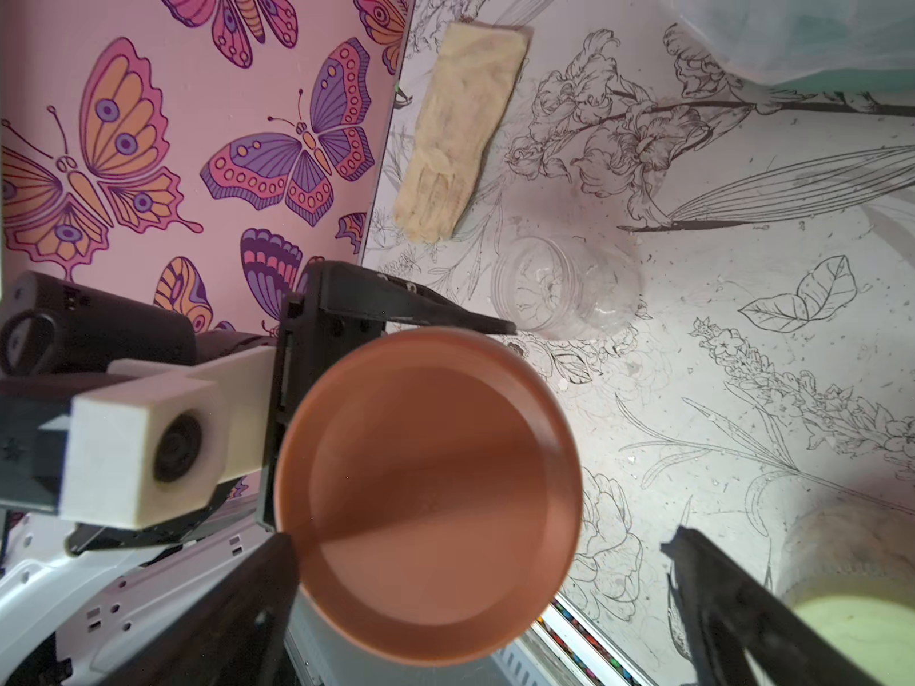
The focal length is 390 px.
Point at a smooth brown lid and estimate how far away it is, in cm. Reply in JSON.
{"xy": [429, 498], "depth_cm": 9.8}
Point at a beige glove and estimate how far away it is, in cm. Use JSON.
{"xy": [482, 53], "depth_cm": 44.3}
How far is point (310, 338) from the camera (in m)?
0.161
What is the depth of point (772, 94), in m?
0.277
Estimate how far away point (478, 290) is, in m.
0.461
